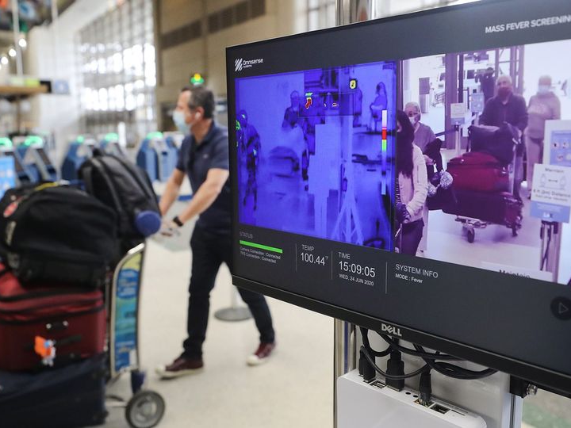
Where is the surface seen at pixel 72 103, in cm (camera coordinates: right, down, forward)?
(-965, -501, 2510)

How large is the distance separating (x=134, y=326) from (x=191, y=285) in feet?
1.98

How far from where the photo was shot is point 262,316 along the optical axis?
3663 millimetres

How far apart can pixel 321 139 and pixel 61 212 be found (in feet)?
6.07

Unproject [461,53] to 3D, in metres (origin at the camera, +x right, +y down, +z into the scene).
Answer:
(0.27, -0.24, 0.85)

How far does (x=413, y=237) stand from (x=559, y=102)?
31cm

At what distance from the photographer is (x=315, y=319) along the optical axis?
436cm

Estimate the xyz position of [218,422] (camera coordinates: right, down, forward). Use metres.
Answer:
(-0.35, 1.09, 2.93)

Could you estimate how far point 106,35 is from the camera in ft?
82.0

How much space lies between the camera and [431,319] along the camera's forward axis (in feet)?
3.10

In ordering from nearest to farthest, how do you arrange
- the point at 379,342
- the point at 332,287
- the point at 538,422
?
1. the point at 332,287
2. the point at 379,342
3. the point at 538,422

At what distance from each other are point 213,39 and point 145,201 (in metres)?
17.2

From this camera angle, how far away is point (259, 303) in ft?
11.9

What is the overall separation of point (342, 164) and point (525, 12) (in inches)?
15.3

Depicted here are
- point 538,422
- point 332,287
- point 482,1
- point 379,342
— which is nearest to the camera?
point 482,1

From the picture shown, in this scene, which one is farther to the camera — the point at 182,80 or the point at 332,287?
the point at 182,80

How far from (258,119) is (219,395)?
241 cm

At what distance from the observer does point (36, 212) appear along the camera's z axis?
251cm

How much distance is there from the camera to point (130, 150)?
1273cm

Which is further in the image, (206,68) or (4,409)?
(206,68)

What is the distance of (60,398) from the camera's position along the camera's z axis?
2.56m

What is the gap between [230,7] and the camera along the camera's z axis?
17.5m

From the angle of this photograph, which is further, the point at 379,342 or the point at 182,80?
the point at 182,80
